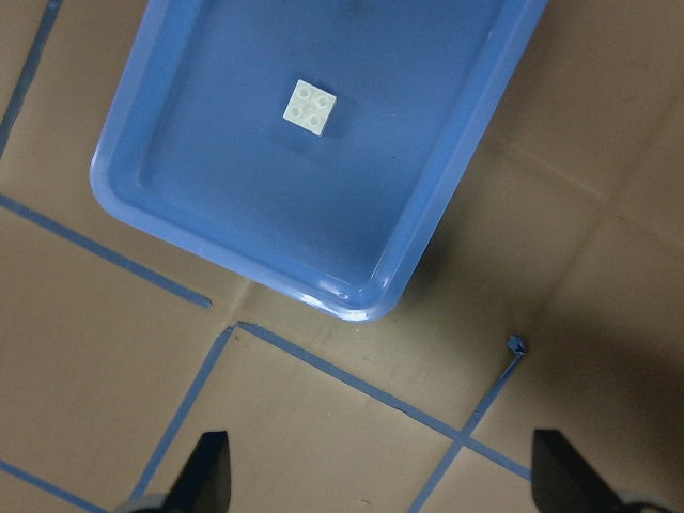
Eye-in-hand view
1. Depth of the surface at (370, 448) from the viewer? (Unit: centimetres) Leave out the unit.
46.6
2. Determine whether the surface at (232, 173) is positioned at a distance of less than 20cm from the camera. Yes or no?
no
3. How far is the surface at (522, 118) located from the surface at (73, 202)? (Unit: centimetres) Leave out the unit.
38.4
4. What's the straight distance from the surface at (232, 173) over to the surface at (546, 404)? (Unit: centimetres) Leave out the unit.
35.0
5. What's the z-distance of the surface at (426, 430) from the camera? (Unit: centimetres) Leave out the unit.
46.2
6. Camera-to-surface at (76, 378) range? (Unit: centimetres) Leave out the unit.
45.4
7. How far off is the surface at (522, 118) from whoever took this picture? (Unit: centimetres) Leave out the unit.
40.7
